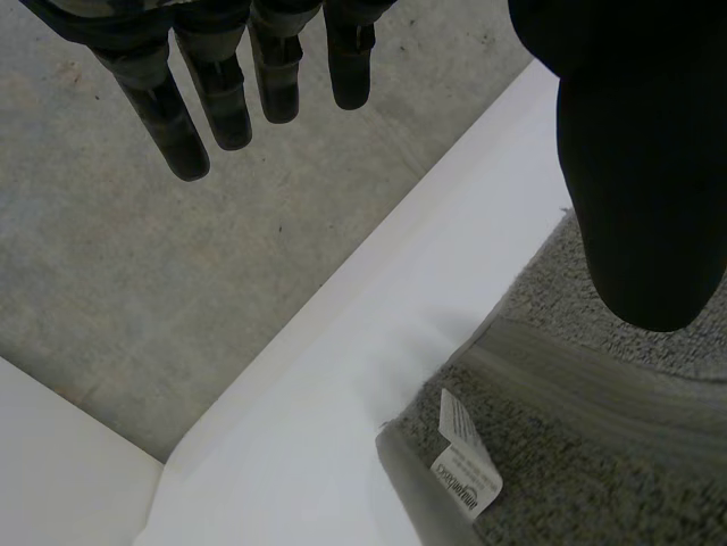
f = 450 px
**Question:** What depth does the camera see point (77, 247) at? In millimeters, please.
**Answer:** 568 mm

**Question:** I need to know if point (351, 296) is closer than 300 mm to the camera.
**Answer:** No

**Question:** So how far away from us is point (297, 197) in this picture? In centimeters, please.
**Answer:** 63.1 cm

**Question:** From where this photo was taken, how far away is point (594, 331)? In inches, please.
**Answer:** 8.4 in

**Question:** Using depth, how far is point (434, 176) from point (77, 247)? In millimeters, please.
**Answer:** 480 mm

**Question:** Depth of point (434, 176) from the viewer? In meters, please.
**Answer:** 0.623 m

